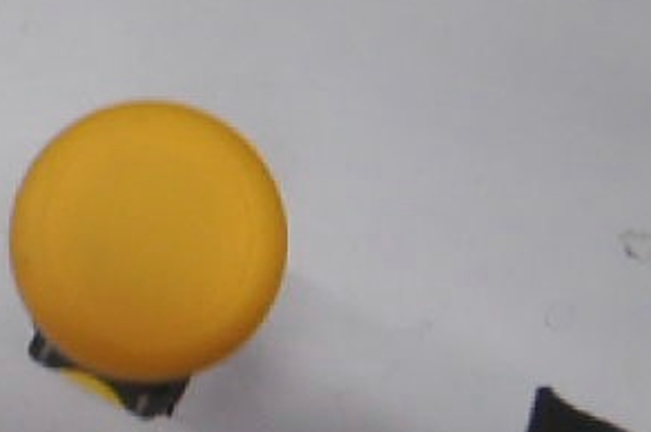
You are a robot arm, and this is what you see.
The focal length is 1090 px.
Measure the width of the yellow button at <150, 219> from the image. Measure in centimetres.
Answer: 3.8
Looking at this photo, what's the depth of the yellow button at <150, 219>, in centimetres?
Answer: 15.0
